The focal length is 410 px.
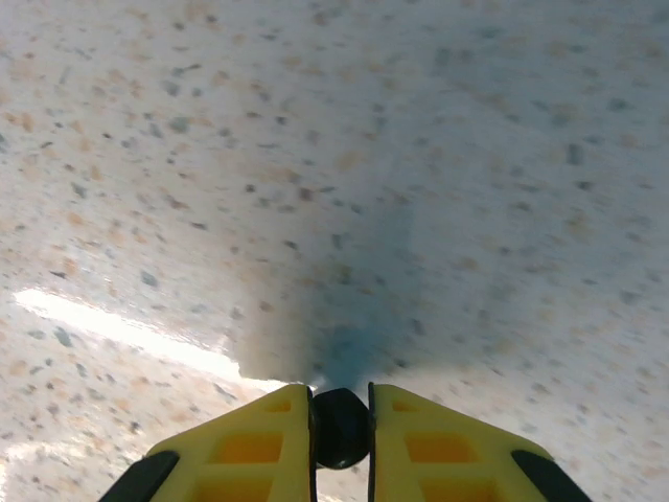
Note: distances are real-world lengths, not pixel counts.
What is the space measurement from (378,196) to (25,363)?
0.094 m

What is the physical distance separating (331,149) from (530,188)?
0.147ft

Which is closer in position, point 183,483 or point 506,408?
point 183,483

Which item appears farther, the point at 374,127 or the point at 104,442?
the point at 104,442

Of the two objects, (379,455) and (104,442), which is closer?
(379,455)

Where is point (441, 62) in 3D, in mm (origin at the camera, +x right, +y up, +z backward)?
(21, 39, -82)

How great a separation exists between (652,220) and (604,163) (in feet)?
0.063

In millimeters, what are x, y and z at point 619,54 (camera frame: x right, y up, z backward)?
(58, 41, -82)

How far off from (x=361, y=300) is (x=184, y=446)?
4.8 centimetres

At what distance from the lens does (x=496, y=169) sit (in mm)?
89

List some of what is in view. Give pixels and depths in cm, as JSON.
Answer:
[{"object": "table", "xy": [345, 157], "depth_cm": 8.7}]

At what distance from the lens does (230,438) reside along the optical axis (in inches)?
2.73

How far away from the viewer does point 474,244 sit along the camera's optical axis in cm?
9.4

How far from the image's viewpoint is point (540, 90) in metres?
0.084

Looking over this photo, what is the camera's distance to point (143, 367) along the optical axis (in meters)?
0.100

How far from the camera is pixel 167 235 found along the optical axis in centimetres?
9.0

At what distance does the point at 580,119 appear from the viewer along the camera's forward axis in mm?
86

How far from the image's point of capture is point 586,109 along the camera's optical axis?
86 millimetres
